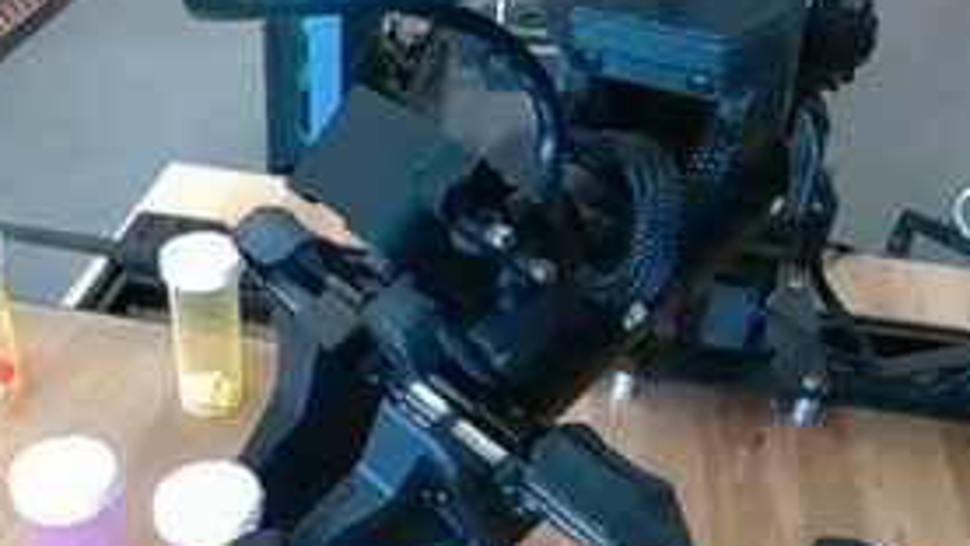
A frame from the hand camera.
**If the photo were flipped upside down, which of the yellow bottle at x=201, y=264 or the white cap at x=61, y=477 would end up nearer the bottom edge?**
The yellow bottle.

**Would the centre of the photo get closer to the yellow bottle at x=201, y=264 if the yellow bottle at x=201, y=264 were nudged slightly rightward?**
Yes.

